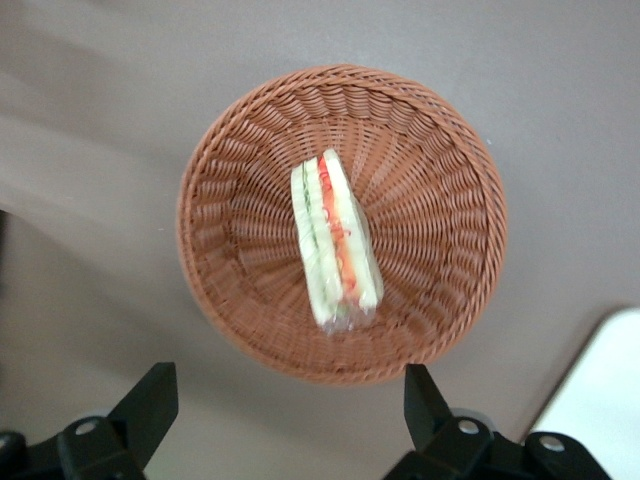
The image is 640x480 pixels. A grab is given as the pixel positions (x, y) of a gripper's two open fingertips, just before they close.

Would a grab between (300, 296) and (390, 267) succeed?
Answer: Yes

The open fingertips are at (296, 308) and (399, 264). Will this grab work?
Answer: Yes

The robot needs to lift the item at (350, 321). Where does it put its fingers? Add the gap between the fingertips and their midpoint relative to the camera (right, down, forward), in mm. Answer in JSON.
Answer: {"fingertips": [[292, 282], [391, 268]], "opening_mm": 78, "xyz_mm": [14, 24, 301]}

